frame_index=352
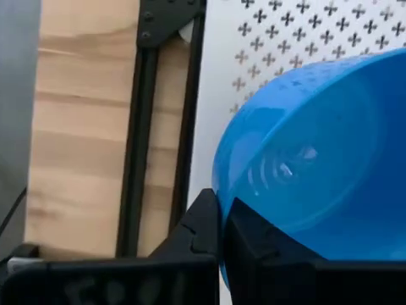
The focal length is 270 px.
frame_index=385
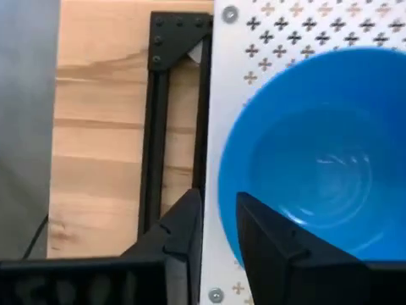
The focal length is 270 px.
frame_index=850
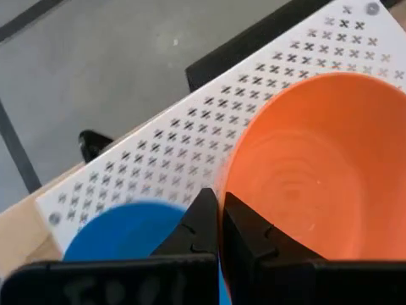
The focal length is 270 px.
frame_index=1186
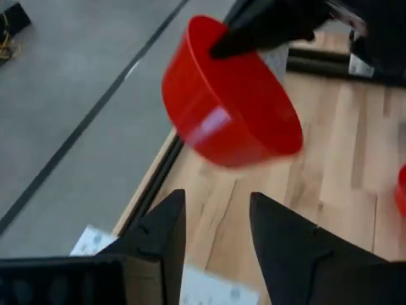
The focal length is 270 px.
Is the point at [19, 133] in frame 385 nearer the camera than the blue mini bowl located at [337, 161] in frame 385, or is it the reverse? The blue mini bowl located at [337, 161] in frame 385
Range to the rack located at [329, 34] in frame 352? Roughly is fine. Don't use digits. Sixteen centimetres
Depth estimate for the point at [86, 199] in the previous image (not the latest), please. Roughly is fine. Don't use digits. Twenty-two centimetres
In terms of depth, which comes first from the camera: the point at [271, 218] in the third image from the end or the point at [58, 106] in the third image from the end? The point at [271, 218] in the third image from the end
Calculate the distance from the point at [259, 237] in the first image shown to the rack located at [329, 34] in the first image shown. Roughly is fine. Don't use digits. Fourteen centimetres
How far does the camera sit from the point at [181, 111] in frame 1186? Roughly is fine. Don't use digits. Eighteen centimetres
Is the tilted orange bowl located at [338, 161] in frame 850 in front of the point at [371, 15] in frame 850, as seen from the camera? Yes
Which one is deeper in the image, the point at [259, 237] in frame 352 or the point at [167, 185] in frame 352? The point at [167, 185] in frame 352
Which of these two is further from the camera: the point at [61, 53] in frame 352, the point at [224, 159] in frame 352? The point at [61, 53] in frame 352
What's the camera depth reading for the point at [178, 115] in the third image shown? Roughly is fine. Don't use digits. Twenty-two centimetres
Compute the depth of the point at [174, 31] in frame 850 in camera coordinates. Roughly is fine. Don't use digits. One hundred twenty-six centimetres
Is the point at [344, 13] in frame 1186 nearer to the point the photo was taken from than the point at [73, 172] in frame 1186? Yes
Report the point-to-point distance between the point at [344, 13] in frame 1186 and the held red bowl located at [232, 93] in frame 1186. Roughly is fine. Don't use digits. Ten centimetres
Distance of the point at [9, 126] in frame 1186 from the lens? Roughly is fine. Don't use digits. One hundred ninety-four centimetres
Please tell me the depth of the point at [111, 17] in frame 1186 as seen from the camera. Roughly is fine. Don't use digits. Two hundred sixty-seven centimetres
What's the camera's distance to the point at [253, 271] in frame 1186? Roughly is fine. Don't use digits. Forty-one centimetres
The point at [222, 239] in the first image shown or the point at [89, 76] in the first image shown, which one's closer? The point at [222, 239] in the first image shown
